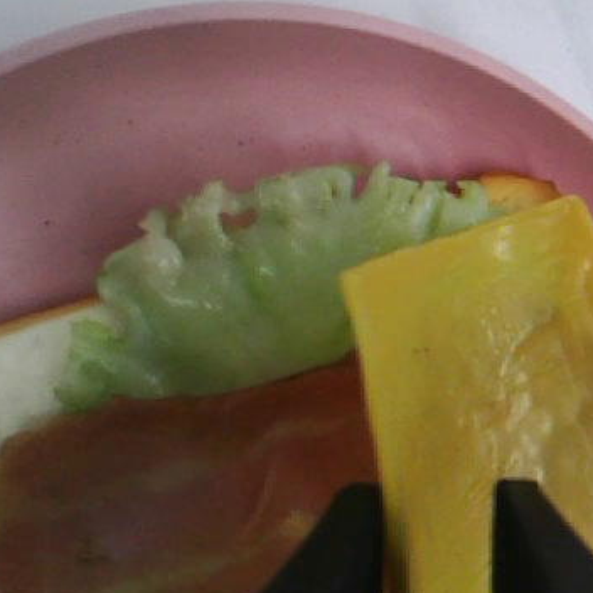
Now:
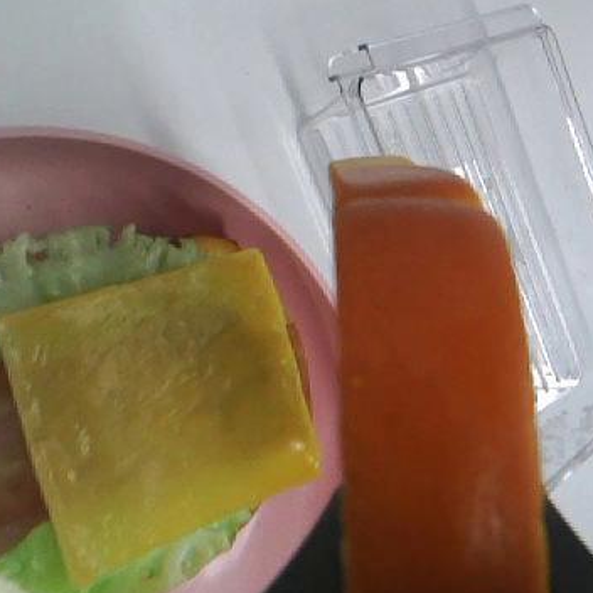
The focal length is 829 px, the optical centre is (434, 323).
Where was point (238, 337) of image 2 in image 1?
[557, 344]
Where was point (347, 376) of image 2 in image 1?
moved
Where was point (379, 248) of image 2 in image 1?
moved
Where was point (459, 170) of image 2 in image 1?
out of view
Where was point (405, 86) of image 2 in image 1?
out of view
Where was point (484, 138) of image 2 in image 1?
out of view
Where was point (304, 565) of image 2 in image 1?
on the gripper
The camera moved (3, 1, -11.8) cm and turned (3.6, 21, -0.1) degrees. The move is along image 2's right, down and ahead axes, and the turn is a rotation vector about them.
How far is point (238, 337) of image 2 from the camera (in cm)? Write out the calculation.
Match in image 1: (557, 344)
Lens distortion: small
Without the rotation = (557, 344) rotated by (-3.6, -21, 0.1) degrees = (249, 397)
Disparity in y = 397 − 337 = 60 px
Pixels from centre = 397 − 323 = 74 px
Depth = (focal length × move down − pixels from centre × move ahead) ÷ disparity = (829 × 1 − 74 × (-11.8)) ÷ 60 = (829 − (-873.2)) ÷ 60 = 1702.2 ÷ 60 = 28.4 cm
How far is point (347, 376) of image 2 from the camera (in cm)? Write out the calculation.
Match in image 1: it moved, so can't triangulate
Depth by eye ≈ 7.8 cm
